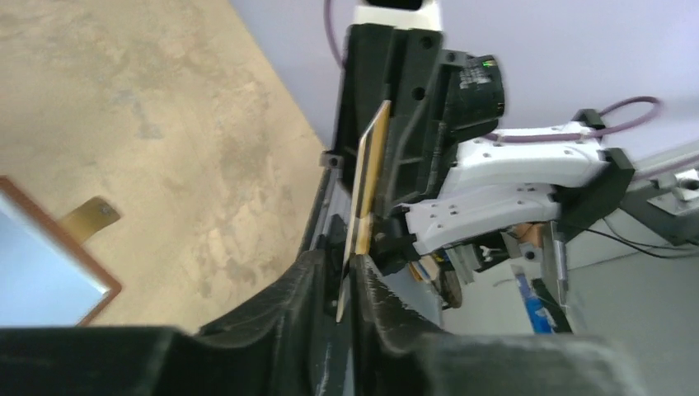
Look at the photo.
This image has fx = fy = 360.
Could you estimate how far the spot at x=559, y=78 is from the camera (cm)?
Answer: about 65.6 cm
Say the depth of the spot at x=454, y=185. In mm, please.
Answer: about 369 mm
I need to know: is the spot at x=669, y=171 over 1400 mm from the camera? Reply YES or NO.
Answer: NO
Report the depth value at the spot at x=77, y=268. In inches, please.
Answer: about 9.5 in
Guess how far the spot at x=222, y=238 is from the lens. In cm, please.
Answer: about 39.5 cm
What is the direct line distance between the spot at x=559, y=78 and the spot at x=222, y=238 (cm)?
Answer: about 65.0 cm
